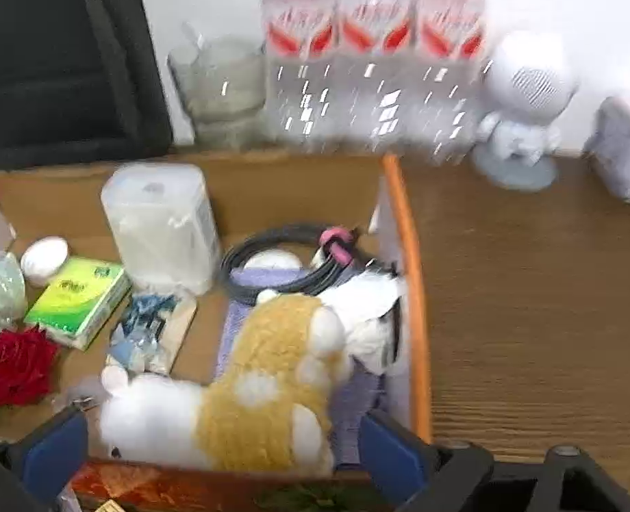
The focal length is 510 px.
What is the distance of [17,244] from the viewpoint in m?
0.390

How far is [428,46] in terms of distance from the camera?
0.388 meters

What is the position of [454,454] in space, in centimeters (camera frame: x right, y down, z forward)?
(2.8, 3.8, 9.2)

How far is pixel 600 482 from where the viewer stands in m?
0.077

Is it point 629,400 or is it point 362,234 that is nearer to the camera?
point 629,400

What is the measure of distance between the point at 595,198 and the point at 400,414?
0.334m

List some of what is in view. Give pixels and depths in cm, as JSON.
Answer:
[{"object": "white figurine", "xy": [524, 111], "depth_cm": 40.5}, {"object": "orange-rimmed cardboard box", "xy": [418, 324], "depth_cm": 23.1}, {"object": "white plastic jar", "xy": [161, 228], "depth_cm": 30.3}, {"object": "green tissue pack", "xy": [79, 300], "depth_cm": 31.3}, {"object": "yellow-and-white plush toy", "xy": [264, 395], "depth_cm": 20.8}]

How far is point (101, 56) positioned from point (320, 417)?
0.306 metres

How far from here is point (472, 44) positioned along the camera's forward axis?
37.9 centimetres

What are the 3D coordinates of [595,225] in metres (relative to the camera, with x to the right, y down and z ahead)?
(0.250, -0.031, 0.401)

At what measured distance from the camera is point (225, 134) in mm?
448

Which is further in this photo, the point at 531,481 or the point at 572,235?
the point at 572,235

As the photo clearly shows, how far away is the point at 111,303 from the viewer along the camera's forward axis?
32.4 centimetres

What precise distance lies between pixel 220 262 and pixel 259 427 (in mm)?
168

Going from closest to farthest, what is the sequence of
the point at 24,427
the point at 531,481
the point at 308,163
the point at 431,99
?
the point at 531,481 < the point at 24,427 < the point at 308,163 < the point at 431,99

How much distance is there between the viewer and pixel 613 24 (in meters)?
0.392

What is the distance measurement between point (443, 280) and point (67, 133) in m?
0.325

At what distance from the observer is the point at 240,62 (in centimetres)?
44.0
